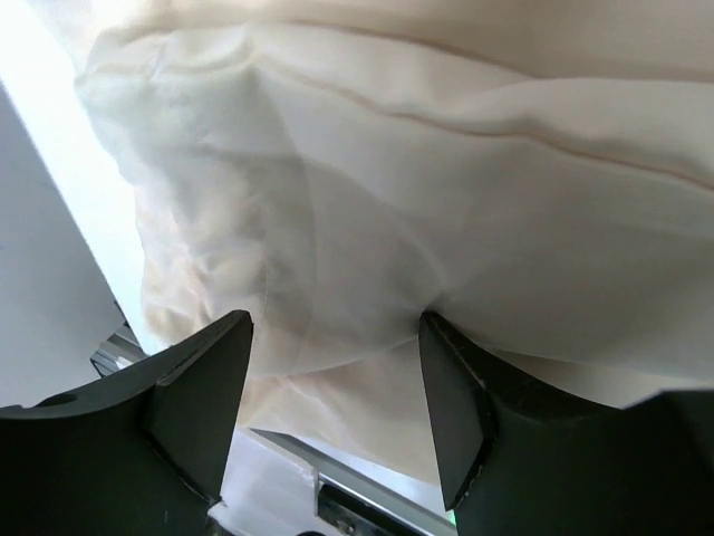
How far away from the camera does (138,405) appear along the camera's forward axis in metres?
0.075

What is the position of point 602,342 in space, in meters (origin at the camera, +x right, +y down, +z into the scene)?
(0.068, 0.019, 0.116)

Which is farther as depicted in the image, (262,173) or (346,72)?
(262,173)

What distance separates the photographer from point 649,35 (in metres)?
0.075

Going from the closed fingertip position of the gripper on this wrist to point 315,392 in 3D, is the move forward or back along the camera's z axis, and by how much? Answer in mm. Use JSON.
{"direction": "forward", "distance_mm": 46}

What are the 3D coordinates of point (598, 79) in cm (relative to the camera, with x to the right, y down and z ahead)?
(4.7, -3.6, 8.2)

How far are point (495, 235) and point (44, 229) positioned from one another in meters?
0.306

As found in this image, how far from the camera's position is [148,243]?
0.648 feet

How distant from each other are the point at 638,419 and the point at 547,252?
0.074 m

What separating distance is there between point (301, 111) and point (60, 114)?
12.2cm

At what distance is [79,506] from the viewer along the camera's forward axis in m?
0.063

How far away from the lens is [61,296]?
33.0 cm

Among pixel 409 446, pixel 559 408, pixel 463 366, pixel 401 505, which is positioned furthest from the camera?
pixel 401 505

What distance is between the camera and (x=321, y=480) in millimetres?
325

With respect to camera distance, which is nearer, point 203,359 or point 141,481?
point 141,481

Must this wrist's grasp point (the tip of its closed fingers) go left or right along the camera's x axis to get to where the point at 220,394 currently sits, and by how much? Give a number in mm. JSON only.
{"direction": "left", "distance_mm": 30}

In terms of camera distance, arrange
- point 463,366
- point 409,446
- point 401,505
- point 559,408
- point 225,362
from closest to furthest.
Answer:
point 559,408, point 463,366, point 225,362, point 409,446, point 401,505

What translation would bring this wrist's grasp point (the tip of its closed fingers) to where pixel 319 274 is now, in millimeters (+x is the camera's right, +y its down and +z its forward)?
(-5, -16, 1)

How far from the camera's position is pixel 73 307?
344 mm

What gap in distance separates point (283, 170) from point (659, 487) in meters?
0.116

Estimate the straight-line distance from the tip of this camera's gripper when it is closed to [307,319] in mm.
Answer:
20

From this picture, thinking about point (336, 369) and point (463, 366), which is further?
point (336, 369)

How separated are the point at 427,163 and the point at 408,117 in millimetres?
12

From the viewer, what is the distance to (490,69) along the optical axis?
9.0 centimetres

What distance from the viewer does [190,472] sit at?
9.7 cm

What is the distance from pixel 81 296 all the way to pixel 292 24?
0.323 meters

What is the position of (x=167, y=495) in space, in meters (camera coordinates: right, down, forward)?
(-0.036, 0.044, 0.086)
